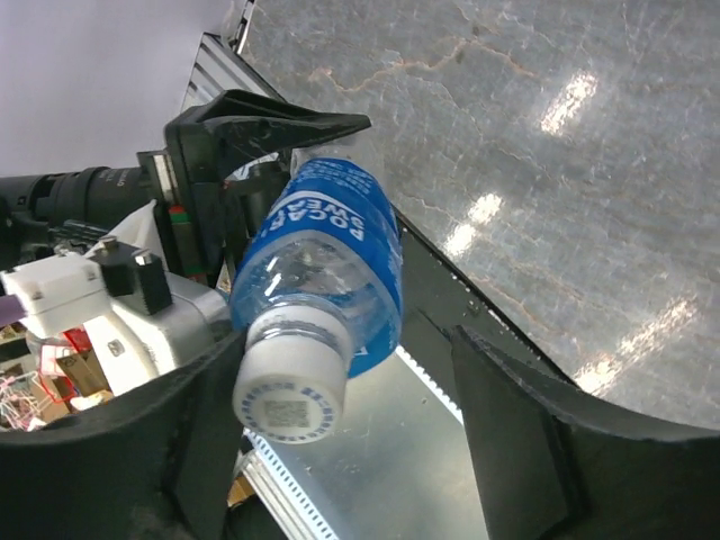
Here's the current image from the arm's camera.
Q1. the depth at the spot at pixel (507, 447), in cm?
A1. ~8.8 centimetres

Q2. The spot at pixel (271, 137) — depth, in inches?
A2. ~7.6 inches

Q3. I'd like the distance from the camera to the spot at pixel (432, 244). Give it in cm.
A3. ~47.5 centimetres

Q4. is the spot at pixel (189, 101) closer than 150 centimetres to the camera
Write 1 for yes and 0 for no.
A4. 1

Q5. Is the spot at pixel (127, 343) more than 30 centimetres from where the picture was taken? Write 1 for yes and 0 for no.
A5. 0

